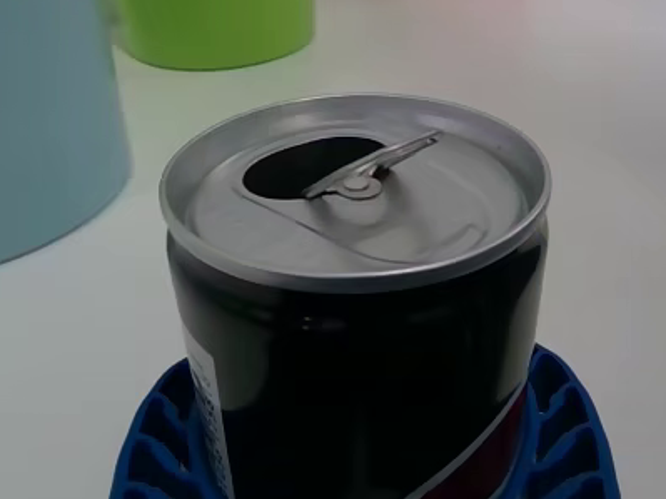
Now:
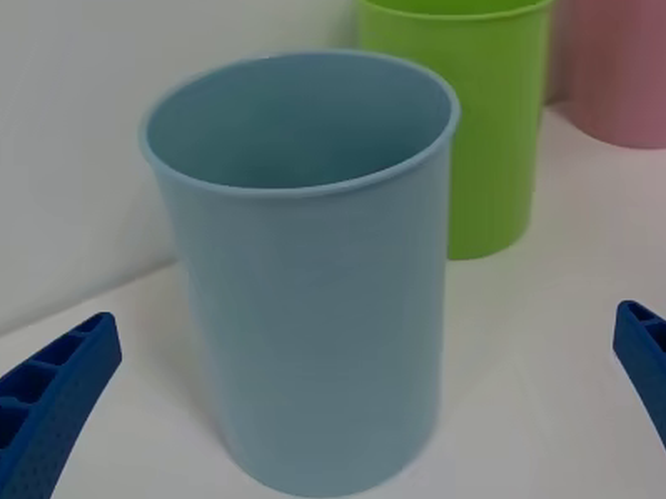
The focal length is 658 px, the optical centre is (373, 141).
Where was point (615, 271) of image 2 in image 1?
[397, 74]
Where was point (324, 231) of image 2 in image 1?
out of view
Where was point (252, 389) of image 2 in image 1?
out of view
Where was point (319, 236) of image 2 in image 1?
out of view
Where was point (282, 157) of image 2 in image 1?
out of view
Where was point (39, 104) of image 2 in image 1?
out of view
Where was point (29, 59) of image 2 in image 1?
out of view
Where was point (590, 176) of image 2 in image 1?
[398, 9]
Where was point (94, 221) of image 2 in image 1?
out of view
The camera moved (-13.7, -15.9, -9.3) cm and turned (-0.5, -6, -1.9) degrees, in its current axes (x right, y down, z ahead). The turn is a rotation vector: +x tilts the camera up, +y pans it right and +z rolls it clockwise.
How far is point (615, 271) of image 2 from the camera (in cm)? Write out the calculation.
In image 1: (397, 74)
Lens distortion: small
With the camera's turn undone = (397, 74) rotated by (0.5, 6, 1.9) degrees = (469, 70)
Shift in y = 70 - 271 = -201 px
Pixels from centre = 70 - 141 = -71 px
Depth = (focal length * move down - pixels from centre * move ahead) / shift = (658 * (-15.9) - (-71) * (-9.3)) / (-201) = (-10462.2 - 660.3) / (-201) = -11122.5 / (-201) = 55.3 cm
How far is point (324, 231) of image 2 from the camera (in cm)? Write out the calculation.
In image 1: out of view, so can't triangulate
Depth by eye ~ 28.8 cm
